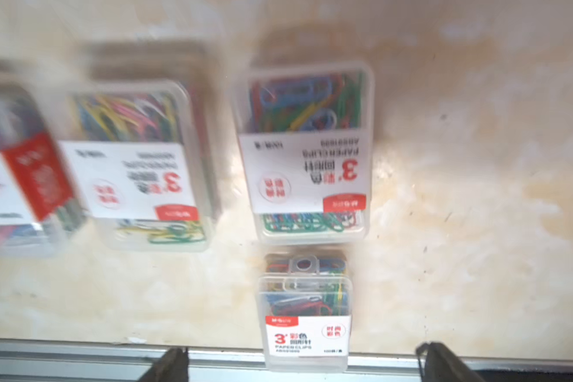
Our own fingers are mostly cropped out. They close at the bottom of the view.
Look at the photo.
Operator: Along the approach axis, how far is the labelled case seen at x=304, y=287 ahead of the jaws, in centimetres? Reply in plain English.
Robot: The remaining forward travel before the fingers are even with the labelled case seen at x=304, y=287 is 5.9cm.
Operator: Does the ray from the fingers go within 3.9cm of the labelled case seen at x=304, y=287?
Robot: Yep.
